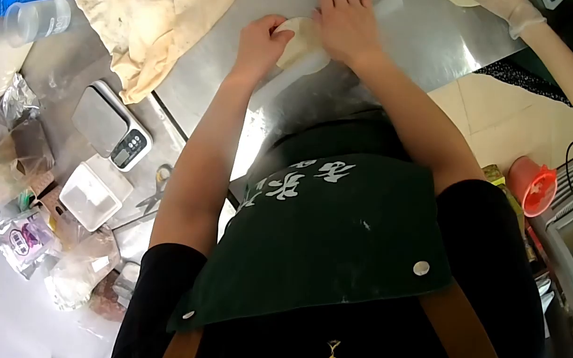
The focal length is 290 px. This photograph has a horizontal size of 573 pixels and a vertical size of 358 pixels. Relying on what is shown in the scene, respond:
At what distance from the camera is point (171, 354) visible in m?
0.19

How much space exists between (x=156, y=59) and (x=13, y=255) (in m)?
0.72

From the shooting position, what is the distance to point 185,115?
547 mm

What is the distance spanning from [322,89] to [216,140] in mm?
236

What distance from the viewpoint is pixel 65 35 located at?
1.442 ft

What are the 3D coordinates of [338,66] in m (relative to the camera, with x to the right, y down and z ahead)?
(0.095, -0.194, 0.471)

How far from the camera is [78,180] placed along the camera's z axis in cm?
67.0

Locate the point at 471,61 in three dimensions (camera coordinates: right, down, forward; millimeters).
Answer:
(350, -209, 421)

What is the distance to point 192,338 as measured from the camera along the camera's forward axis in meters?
0.20

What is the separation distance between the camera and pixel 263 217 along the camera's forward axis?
0.27m

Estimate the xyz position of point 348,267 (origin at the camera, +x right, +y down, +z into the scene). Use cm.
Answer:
(4.5, 6.1, 19.3)

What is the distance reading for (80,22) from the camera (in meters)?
0.42

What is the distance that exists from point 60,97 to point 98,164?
0.22 m

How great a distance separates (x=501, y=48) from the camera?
15.48 inches

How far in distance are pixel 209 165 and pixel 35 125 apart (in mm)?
662

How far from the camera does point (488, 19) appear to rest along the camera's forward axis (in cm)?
36.7
